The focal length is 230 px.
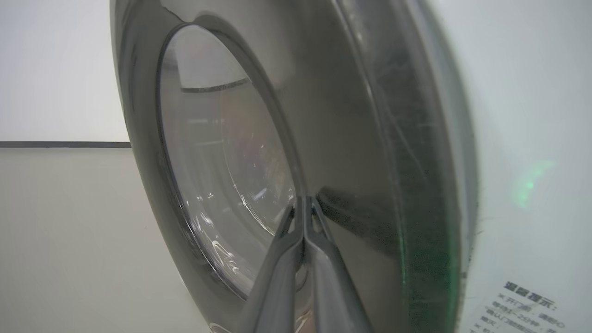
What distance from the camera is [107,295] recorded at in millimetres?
593

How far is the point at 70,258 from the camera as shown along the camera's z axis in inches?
27.14

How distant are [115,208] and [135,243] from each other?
26.0 centimetres

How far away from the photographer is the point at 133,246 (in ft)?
2.477

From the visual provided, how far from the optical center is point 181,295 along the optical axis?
2.014 feet

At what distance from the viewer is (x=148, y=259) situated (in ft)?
2.341

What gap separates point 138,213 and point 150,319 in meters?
0.486

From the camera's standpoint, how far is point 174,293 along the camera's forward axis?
61.6cm

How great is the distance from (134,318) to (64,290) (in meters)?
0.236

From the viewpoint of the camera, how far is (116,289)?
2.000ft

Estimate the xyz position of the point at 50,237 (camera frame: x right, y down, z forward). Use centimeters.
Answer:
(-83.3, 25.0, 74.8)

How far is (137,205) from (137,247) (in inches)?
10.45

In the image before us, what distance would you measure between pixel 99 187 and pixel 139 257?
500 millimetres

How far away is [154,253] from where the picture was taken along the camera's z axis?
735mm

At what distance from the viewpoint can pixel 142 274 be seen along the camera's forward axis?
66.3 centimetres

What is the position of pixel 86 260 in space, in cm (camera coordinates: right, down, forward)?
(-64.3, 29.6, 68.8)

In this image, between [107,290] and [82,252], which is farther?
[82,252]

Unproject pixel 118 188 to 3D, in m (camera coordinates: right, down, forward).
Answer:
(-0.807, 0.106, 1.042)

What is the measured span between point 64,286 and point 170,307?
31.4cm
